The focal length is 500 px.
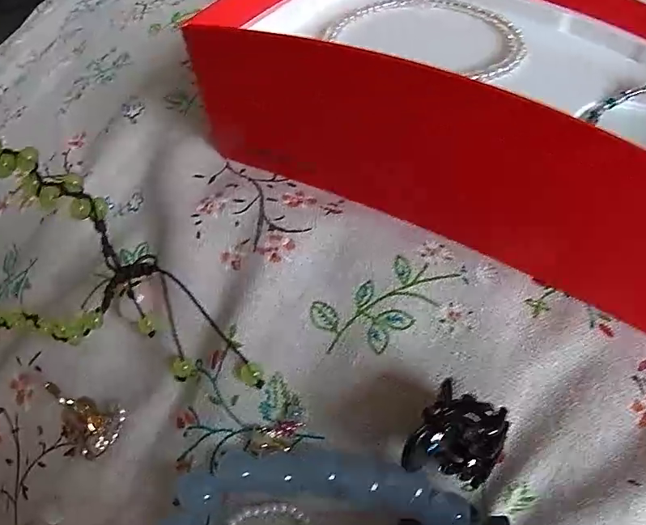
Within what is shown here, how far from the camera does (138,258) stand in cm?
16.0

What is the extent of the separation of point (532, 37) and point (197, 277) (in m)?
0.13

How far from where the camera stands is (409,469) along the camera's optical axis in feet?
0.36

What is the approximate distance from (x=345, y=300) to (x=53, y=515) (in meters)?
0.11

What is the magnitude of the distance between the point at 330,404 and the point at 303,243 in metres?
0.05

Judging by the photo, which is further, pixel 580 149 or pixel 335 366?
pixel 335 366

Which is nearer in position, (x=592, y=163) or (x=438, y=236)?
(x=592, y=163)

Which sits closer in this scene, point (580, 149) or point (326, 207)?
point (580, 149)

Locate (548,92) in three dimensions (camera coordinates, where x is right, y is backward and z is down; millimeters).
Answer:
(61, -131, -53)

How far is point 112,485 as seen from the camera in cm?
12.0

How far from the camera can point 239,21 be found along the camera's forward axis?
0.499ft

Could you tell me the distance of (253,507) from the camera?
0.368 feet

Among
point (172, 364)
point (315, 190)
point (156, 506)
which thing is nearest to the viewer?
point (156, 506)

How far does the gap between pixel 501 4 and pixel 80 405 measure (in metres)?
0.19

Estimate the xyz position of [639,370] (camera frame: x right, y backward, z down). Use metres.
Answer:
(0.083, -0.110, 0.025)

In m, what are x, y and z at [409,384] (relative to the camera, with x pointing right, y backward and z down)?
(0.022, -0.122, 0.031)

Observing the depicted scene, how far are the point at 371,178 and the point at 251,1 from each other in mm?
78

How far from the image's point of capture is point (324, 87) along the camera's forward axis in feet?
0.41

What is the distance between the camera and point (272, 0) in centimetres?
15.9

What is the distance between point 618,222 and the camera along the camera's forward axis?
99 mm

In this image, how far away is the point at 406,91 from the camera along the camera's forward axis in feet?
0.37

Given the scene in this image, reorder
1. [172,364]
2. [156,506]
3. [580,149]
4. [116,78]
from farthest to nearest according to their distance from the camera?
1. [116,78]
2. [172,364]
3. [156,506]
4. [580,149]

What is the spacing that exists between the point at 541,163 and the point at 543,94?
0.04m
